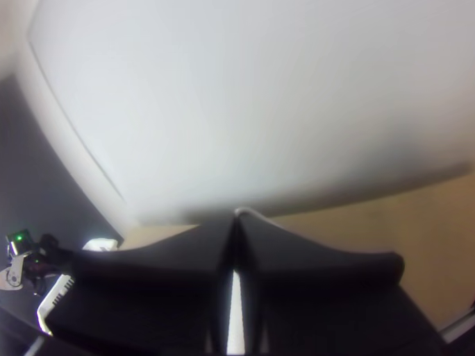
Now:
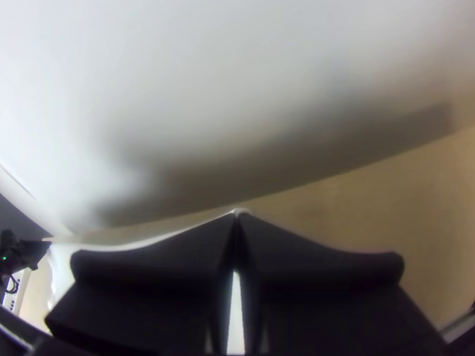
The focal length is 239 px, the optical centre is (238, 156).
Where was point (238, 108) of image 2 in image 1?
[333, 154]
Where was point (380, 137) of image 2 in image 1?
[420, 183]
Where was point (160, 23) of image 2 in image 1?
[296, 93]
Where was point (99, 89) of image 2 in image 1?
[240, 123]
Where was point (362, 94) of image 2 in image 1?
[410, 153]
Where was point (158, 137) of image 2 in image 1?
[274, 165]
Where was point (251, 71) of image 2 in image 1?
[346, 132]
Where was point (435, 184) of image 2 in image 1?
[438, 203]
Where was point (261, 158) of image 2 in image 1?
[340, 190]
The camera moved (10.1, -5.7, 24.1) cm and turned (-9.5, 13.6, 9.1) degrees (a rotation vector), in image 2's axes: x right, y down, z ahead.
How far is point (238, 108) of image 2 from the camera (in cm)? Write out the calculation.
In image 1: (333, 154)
Lens distortion: too large to triangulate
Depth by eye ≈ 43.0 cm
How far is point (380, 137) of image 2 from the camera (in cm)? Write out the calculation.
In image 1: (420, 183)
Lens distortion: too large to triangulate
Depth by eye ≈ 44.6 cm
